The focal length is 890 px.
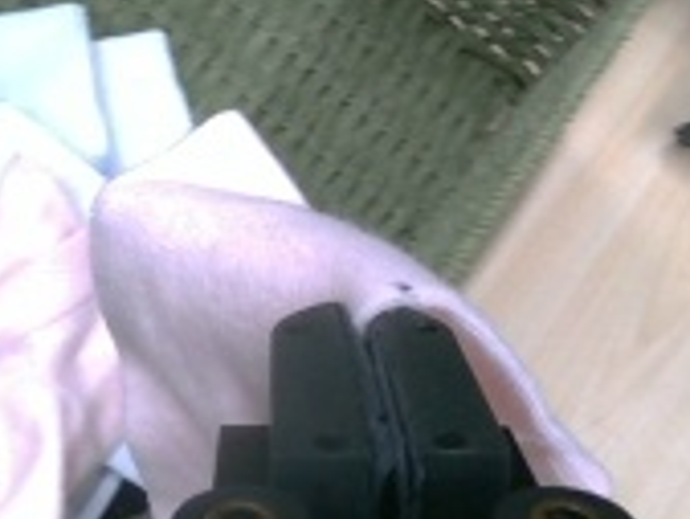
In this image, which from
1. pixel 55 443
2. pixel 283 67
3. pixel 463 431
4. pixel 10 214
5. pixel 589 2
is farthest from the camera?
pixel 283 67

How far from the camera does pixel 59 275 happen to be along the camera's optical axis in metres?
0.263

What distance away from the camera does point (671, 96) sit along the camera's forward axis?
16.55 inches

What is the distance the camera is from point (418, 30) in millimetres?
383

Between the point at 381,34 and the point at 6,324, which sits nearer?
the point at 6,324

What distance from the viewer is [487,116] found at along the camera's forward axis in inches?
15.04

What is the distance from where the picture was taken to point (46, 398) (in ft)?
0.817

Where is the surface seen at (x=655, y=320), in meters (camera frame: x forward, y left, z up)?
(0.387, -0.131, -0.027)

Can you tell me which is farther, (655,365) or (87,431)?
(655,365)

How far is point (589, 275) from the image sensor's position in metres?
0.383

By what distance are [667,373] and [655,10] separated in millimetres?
170

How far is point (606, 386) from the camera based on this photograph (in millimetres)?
372

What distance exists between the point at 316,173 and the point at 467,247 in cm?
13.1

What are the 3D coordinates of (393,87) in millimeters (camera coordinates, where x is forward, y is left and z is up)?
(371, -19, 69)

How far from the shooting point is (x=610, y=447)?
36.5cm

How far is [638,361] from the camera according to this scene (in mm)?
379

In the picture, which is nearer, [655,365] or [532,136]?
[532,136]

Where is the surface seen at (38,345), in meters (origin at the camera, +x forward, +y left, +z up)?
(0.255, 0.091, -0.025)

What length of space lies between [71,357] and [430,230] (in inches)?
5.31

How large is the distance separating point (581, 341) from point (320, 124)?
0.139 metres

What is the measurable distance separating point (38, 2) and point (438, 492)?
31.0 cm

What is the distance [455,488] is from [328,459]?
0.46 inches

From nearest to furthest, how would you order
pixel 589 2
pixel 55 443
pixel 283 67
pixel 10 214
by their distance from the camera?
pixel 55 443 < pixel 10 214 < pixel 589 2 < pixel 283 67
